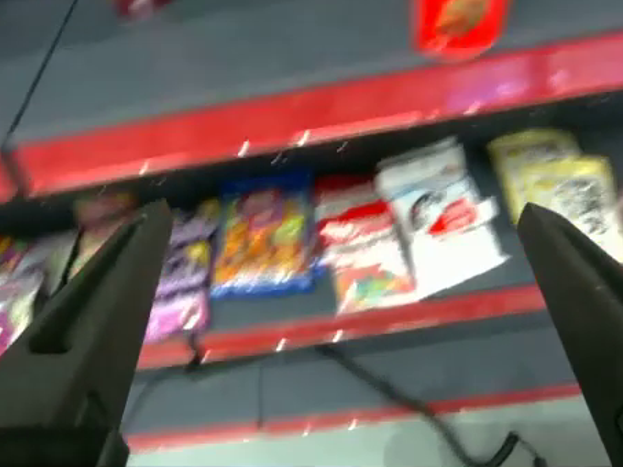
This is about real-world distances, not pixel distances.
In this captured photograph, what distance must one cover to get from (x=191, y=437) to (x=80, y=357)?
1.064 m

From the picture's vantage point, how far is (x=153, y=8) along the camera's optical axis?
465 mm

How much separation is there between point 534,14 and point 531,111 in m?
0.474

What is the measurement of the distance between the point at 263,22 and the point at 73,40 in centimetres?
20.9

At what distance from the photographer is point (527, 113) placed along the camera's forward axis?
2.539ft

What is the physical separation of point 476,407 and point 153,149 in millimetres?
911

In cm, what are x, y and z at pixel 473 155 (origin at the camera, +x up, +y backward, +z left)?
(13.9, -80.5, -29.1)

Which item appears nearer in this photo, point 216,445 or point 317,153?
point 317,153

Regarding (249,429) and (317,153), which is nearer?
(317,153)

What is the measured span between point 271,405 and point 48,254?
55.9cm

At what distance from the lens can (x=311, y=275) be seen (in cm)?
70.9

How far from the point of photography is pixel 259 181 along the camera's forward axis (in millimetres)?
812

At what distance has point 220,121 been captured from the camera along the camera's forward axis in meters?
0.354

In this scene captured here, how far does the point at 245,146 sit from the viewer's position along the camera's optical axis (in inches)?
14.33

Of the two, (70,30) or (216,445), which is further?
(216,445)

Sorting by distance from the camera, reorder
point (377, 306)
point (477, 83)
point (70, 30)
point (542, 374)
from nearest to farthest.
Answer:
point (477, 83)
point (70, 30)
point (377, 306)
point (542, 374)

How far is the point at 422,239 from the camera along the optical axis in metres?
0.686

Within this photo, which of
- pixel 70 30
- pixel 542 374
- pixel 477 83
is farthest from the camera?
pixel 542 374

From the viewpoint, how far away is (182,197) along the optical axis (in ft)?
2.798

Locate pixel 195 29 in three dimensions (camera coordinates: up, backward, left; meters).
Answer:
(0.196, -0.432, 0.111)

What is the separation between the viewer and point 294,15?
0.415 meters

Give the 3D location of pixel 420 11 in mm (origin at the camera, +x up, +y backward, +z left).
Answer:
(158, -320, -77)

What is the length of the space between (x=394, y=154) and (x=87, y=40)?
52.3 cm
